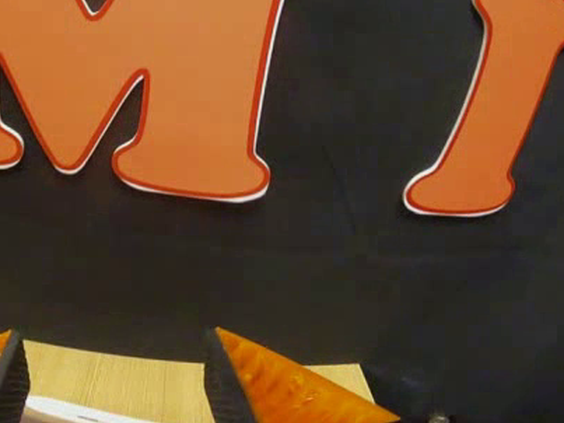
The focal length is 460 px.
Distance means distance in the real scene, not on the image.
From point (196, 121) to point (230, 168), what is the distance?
62mm

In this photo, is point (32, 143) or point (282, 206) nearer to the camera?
point (32, 143)

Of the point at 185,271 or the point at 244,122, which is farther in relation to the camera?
the point at 185,271

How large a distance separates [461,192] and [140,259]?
0.37 m

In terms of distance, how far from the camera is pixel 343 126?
40.4 cm

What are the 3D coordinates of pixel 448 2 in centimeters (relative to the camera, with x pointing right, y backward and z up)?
(16.7, -34.2, 19.2)

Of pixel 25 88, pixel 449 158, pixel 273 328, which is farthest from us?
pixel 273 328

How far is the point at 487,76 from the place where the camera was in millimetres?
393

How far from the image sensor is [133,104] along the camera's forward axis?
34.7 centimetres

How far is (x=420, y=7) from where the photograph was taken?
13.47 inches

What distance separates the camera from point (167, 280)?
1.658 ft

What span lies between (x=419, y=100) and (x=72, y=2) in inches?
12.66

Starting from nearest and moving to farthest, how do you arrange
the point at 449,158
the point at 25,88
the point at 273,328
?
the point at 25,88 → the point at 449,158 → the point at 273,328

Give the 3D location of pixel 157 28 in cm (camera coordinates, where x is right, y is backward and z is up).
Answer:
(-9.0, -31.1, 16.1)

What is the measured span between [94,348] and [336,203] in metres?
0.43

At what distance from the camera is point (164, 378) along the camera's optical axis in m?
0.64

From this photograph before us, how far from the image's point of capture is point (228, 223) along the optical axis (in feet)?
1.50

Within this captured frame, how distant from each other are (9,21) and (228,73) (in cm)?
19.2

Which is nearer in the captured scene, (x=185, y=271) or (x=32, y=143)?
(x=32, y=143)

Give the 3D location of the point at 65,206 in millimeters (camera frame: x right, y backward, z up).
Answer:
(-219, -417, 2)

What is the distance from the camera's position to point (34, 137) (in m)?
0.35

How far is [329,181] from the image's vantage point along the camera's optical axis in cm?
44.1

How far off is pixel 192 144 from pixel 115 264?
7.79 inches
